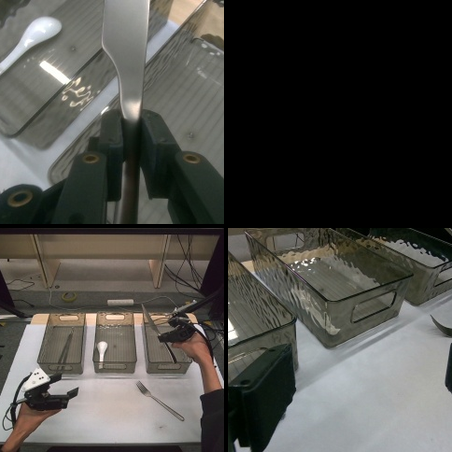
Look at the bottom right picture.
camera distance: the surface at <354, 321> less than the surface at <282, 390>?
No.

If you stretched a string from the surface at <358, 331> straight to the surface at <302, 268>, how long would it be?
Approx. 22.7 centimeters.

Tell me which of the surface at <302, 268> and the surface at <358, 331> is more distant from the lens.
The surface at <302, 268>.

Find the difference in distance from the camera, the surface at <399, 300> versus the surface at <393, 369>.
Approx. 5.0 centimeters.

